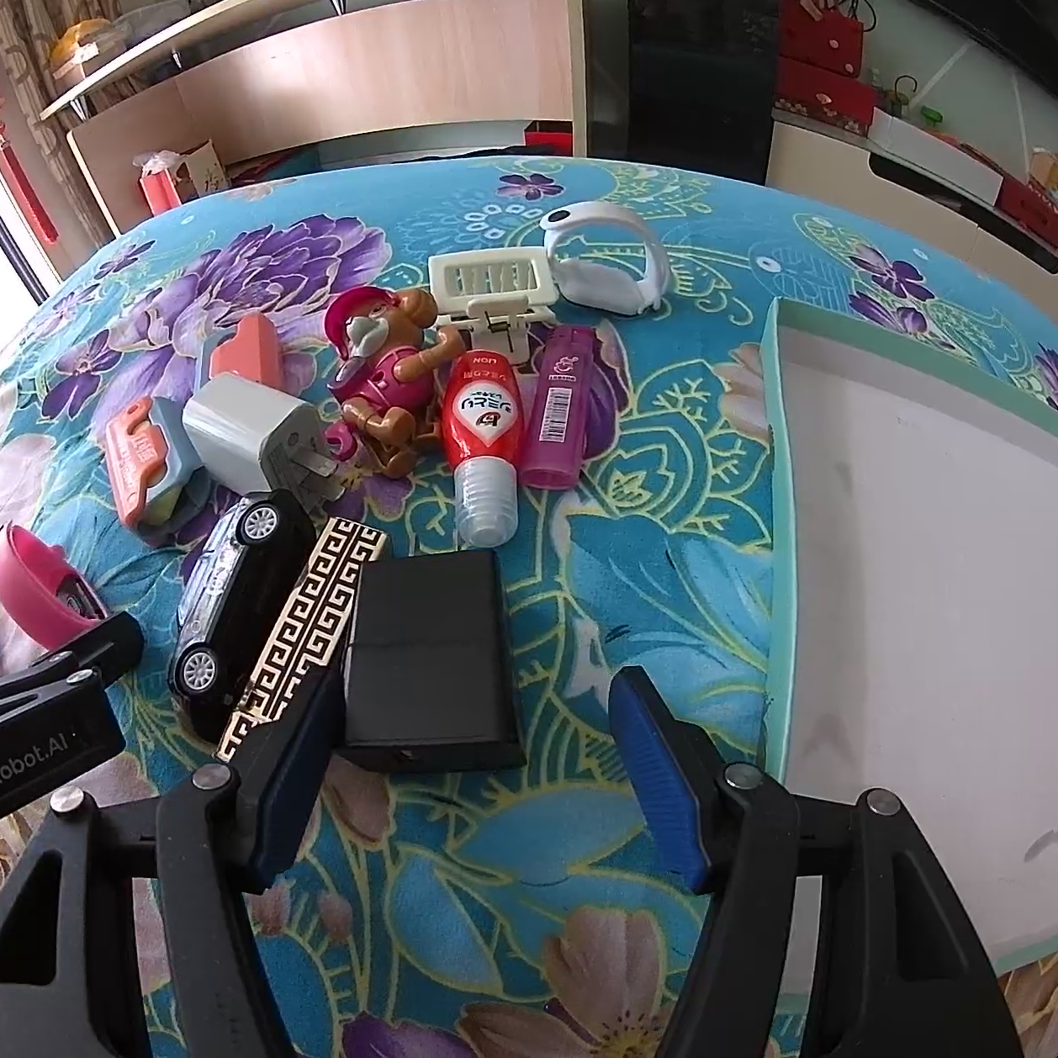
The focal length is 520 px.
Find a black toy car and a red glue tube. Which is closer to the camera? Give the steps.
Black toy car: pixel (256, 551), depth: about 12.9 cm
Red glue tube: pixel (480, 418), depth: about 16.1 cm
Comparison: 12.9 < 16.1
Closer to the camera: black toy car
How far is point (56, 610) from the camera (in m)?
0.12
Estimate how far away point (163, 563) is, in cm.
16.6
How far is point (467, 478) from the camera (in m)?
0.15
